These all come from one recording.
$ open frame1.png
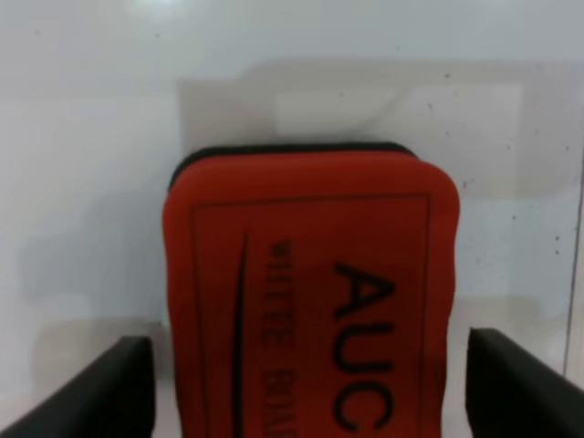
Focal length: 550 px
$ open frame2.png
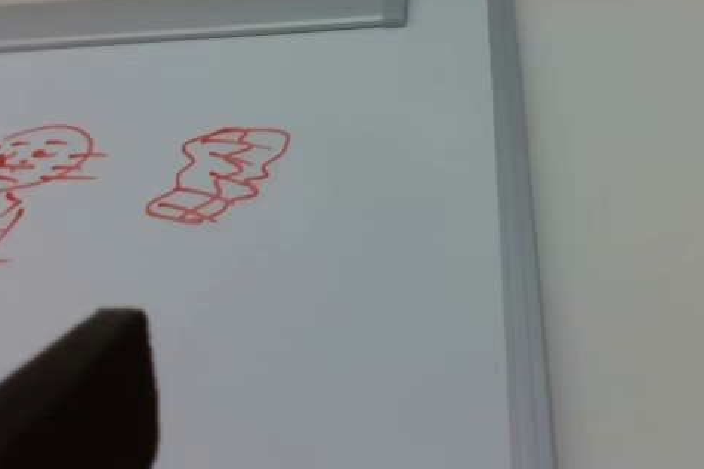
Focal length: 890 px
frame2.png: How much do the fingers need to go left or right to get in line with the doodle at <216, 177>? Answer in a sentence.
It comes to 13.0 cm left.
